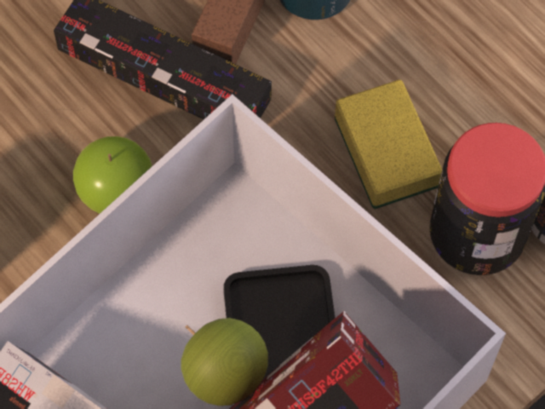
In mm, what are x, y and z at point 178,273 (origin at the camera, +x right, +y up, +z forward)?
(-82, -60, 1437)

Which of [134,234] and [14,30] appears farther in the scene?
[14,30]

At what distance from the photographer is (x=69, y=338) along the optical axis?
1.412 meters

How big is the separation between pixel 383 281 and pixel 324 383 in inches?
9.60

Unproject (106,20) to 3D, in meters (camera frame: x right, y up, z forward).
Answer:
(-0.150, 0.167, 1.498)

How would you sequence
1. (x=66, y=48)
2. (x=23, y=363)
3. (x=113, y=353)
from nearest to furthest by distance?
(x=23, y=363), (x=113, y=353), (x=66, y=48)

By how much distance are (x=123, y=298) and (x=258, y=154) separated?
0.170 meters

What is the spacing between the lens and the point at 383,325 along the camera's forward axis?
141.8 centimetres

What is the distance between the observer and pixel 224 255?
56.84 inches

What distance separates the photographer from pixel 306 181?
1373mm

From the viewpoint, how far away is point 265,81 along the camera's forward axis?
1474mm

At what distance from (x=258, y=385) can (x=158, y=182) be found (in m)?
0.193

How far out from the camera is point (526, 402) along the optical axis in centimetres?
139.6

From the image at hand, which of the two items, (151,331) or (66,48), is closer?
(151,331)

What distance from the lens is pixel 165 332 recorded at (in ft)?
4.642

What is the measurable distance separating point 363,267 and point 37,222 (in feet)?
0.949

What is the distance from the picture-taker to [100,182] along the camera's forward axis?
1409 millimetres
